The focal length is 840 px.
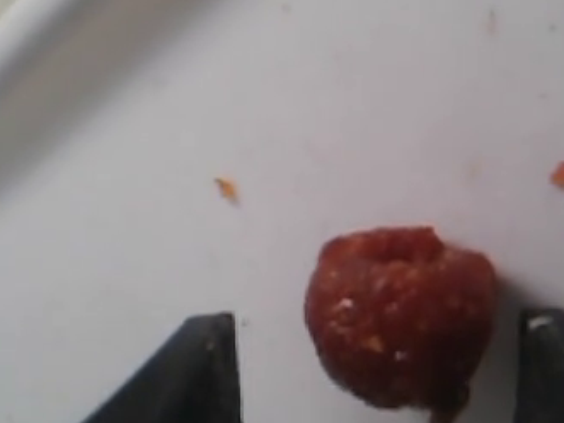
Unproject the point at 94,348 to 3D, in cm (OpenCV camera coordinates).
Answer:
(-3.5, 2.6, 16.7)

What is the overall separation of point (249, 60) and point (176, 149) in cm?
2.2

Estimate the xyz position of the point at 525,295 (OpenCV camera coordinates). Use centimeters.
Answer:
(3.7, 1.3, 12.6)

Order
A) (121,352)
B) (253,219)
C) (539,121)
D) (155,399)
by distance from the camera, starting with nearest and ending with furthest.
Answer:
(155,399) → (539,121) → (253,219) → (121,352)

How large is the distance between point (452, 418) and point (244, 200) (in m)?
0.051

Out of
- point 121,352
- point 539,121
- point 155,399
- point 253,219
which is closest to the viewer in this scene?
point 155,399

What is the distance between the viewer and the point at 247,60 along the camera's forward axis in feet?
0.445

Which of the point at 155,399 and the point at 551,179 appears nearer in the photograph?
the point at 155,399

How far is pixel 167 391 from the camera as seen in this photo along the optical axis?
0.096 meters

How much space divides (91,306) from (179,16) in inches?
2.32

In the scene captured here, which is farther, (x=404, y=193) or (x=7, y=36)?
(x=7, y=36)

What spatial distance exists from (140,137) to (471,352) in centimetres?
7.0

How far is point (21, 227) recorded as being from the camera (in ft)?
0.547

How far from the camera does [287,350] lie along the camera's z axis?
14.8cm

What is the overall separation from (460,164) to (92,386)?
8.7 centimetres

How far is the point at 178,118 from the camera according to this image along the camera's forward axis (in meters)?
0.145

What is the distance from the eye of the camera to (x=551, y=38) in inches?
4.46

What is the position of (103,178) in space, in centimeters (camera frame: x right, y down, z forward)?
(-3.2, -0.6, 15.5)

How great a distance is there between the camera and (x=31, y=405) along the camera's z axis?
17.8 centimetres

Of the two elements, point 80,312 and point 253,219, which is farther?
point 80,312

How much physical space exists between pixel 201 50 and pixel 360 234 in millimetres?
43

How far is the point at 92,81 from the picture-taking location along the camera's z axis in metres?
0.150

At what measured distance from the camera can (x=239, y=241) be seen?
5.74 inches
